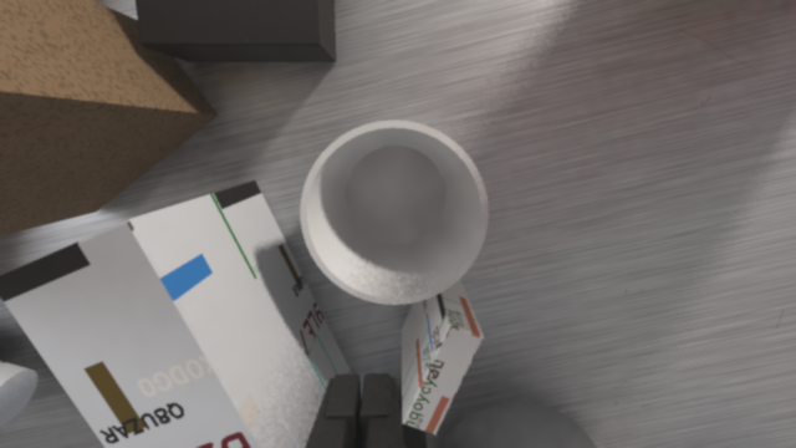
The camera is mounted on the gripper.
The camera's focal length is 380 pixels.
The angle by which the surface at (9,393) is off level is 90°.
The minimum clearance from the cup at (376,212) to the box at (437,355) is 0.5 cm.
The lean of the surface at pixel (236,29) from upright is 90°.
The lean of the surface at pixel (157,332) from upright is 90°.
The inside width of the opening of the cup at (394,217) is 6.7 cm.
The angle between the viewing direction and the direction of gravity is 13°.
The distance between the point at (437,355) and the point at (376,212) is 8.5 cm.
